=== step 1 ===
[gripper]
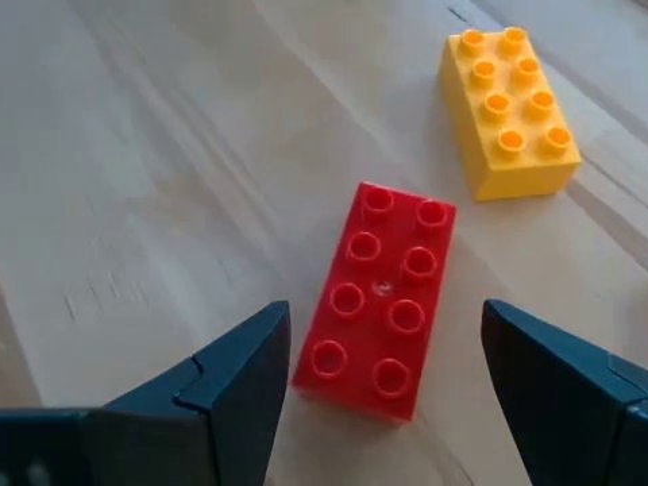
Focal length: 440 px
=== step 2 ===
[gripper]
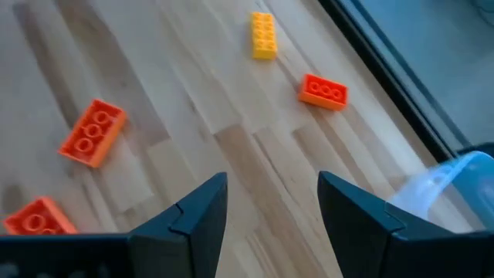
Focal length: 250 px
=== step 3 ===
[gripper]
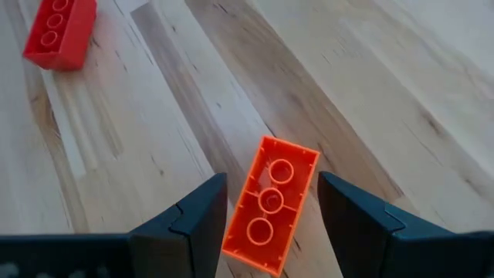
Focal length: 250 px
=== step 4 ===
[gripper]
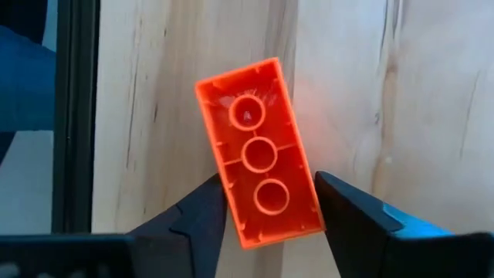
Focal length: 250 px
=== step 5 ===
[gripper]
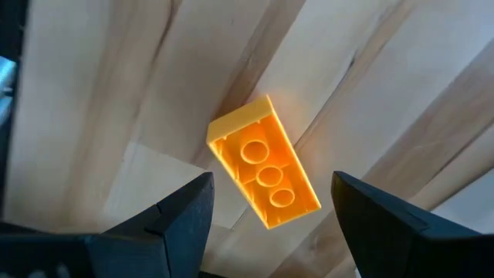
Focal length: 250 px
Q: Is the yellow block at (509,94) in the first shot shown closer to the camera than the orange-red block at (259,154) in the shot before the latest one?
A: no
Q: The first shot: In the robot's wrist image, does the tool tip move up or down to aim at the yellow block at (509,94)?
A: up
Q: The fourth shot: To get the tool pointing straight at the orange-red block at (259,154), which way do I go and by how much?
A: left by 0.3 inches and up by 0.8 inches
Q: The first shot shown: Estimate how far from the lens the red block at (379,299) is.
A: approximately 4.7 inches
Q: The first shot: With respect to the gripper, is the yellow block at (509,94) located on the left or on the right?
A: right
